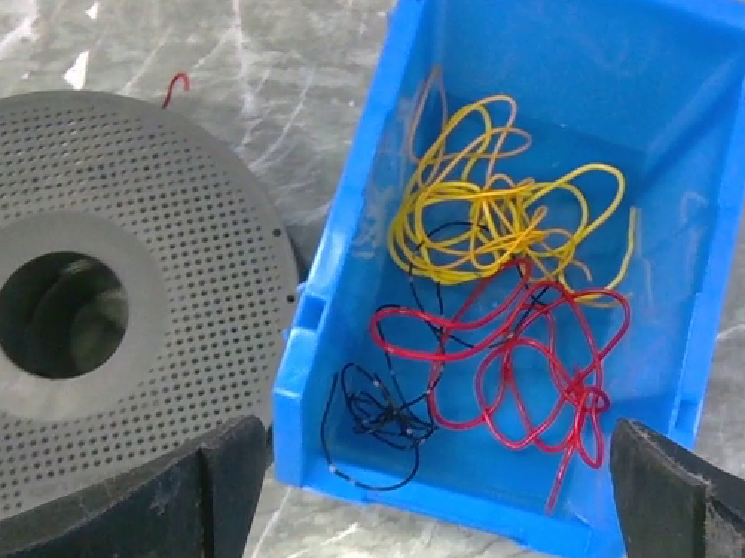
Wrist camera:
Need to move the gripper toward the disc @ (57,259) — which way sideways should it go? Left
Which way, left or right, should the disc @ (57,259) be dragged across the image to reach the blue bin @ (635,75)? Right
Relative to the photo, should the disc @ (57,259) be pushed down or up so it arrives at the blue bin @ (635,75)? Up
